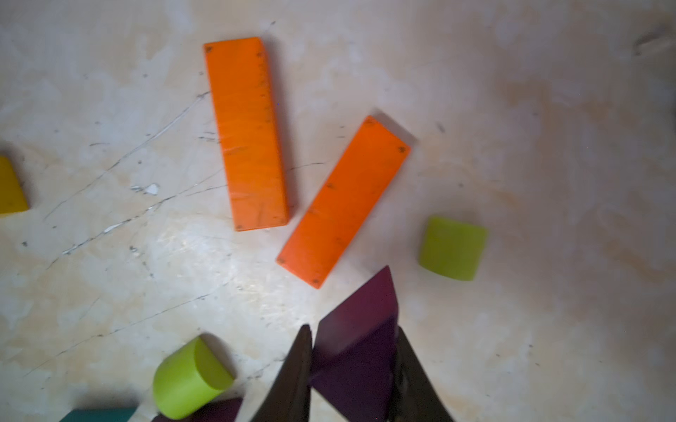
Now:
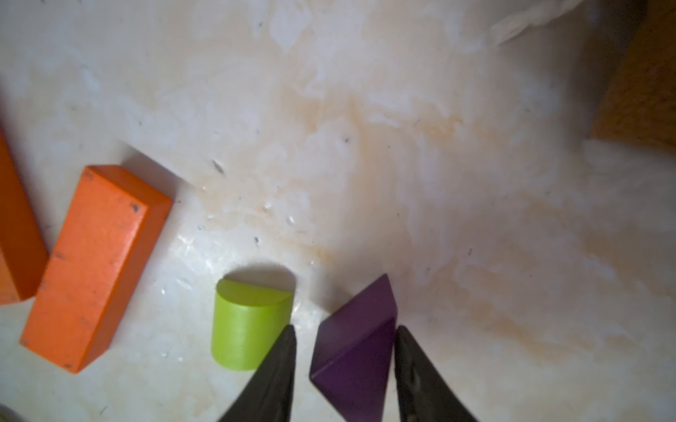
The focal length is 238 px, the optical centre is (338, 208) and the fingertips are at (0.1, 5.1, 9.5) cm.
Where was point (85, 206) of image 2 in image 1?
[361, 146]
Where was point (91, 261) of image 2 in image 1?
[356, 191]
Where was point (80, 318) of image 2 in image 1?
[335, 238]
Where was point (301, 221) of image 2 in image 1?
[496, 172]
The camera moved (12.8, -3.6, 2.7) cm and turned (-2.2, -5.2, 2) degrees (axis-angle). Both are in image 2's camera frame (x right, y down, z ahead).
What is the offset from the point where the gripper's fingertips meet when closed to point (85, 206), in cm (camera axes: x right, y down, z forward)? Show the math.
Match in image 1: (361, 146)
Lens distortion: small
With the camera's turn undone = (361, 146) rotated by (2.2, 5.2, -2) degrees = (381, 134)
Shift in x = 381 - 85 = 296 px
Pixels from centre = 381 - 338 = 43 px
Depth = (focal length · move right - pixels from centre · move ahead) / shift = (238 · 12.8 - 43 · 2.7) / 296 = (3046.4 - 116.1) / 296 = 2930.3 / 296 = 9.9 cm
Right of the camera = (x - centre x) · depth / focal length = (85 - 338) · 9.9 / 238 = -10.5 cm
Down from the camera = (y - centre y) · depth / focal length = (206 - 208) · 9.9 / 238 = -0.1 cm
Offset = (right, down, depth) - fingertips = (-10.5, -0.1, 9.9) - (0.1, 5.1, 9.5) = (-10.6, -5.2, 0.4) cm
Would the fingertips close on that exact spot? no
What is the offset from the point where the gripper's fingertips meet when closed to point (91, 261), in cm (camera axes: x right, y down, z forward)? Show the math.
Match in image 1: (356, 191)
Lens distortion: small
With the camera's turn undone = (356, 191) rotated by (2.2, 5.2, -2) degrees = (377, 181)
Shift in x = 377 - 91 = 286 px
Pixels from centre = 377 - 338 = 39 px
Depth = (focal length · move right - pixels from centre · move ahead) / shift = (238 · 12.8 - 39 · 2.7) / 286 = (3046.4 - 105.3) / 286 = 2941.1 / 286 = 10.3 cm
Right of the camera ≈ -10.8 cm
Down from the camera ≈ 2.1 cm
Offset = (right, down, depth) - fingertips = (-10.8, 2.1, 10.3) - (0.1, 5.1, 9.5) = (-10.9, -3.0, 0.8) cm
Would the fingertips close on that exact spot? no
